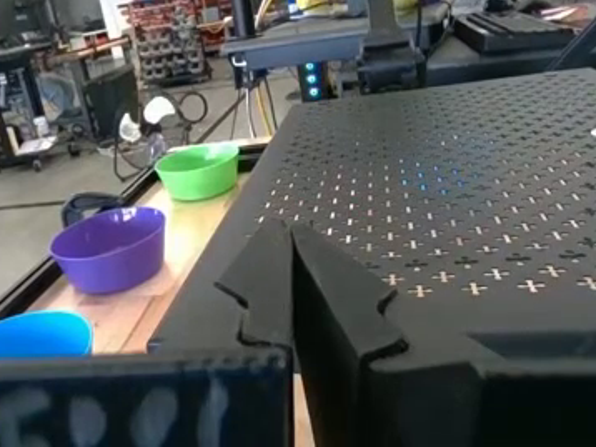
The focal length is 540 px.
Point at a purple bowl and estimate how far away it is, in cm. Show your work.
Pixel: (114, 262)
Opposite edges: (58, 264), (163, 238)
Span in pixels = √((163 - 58)² + (264 - 238)²) = 108 px
Physical span ≈ 9.3 cm
Distance from the camera = focal length · physical span / span in pixels = 540 · 9.3 / 108 = 46.5 cm
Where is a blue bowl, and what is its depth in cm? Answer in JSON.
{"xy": [39, 332], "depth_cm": 39.7}
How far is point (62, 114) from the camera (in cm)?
372.3
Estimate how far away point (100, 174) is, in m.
3.214
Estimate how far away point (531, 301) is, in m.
0.162
